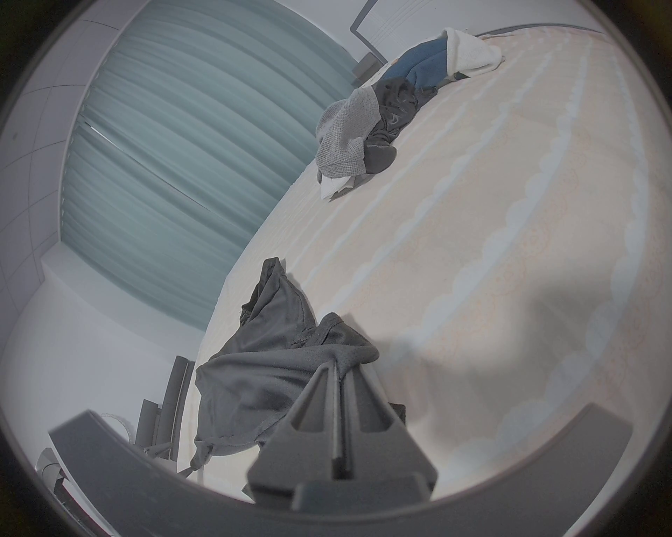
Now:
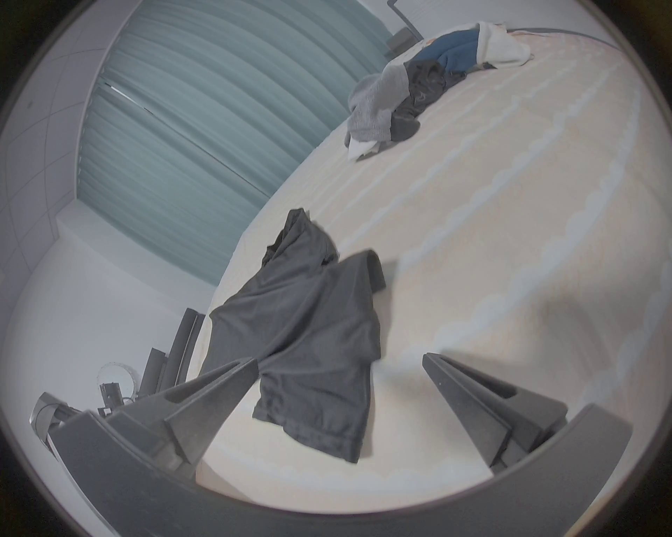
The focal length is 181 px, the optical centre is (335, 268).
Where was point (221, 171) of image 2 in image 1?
[200, 214]
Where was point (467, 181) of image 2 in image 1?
[472, 223]
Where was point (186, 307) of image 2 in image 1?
[176, 355]
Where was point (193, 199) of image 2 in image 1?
[175, 243]
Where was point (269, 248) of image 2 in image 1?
[244, 307]
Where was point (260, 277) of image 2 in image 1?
[239, 338]
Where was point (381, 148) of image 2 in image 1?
[356, 183]
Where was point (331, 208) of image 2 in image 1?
[308, 258]
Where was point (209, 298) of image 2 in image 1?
[196, 348]
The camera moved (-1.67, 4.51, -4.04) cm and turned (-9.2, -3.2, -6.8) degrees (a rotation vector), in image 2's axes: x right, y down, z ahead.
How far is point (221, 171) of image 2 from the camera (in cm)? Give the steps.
Match in image 1: (200, 214)
Lens distortion: too large to triangulate
Estimated depth ≈ 133.1 cm
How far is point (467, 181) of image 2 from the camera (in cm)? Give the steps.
Match in image 1: (472, 223)
Lens distortion: too large to triangulate
Estimated depth ≈ 13.9 cm
